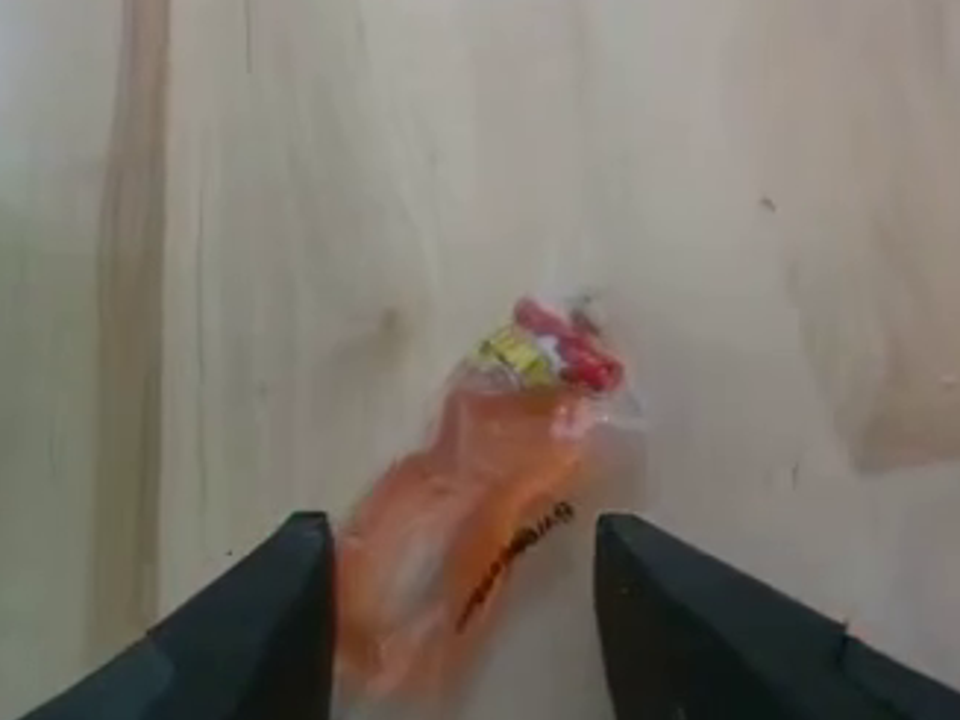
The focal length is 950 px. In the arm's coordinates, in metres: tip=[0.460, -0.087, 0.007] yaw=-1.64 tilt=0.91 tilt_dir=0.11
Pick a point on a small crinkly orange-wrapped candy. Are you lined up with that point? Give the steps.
Small crinkly orange-wrapped candy: pixel (468, 489)
Where the gripper would land if lowered straight down: (473, 563)
Offset right in the picture ≈ 0.000 m
Offset up in the picture ≈ 0.009 m
Picture right, in the arm's axes = (cos(yaw), sin(yaw)) = (cos(-1.64), sin(-1.64)) = (-0.069, -0.998)
Picture up, in the arm's axes = (-sin(yaw), cos(yaw)) = (0.998, -0.069)
Move = offset right × picture right + offset up × picture up = 0.000 × (-0.069, -0.998) + 0.009 × (0.998, -0.069) = (0.009, -0.001) m
Goal = tip + move = (0.460, -0.087) + (0.009, -0.001) = (0.469, -0.088) m
Distance to move = √(0.009² + (-0.001)²) = 0.009 m
Lined up (within 0.02 m)? 0.009 < 0.02, so yes
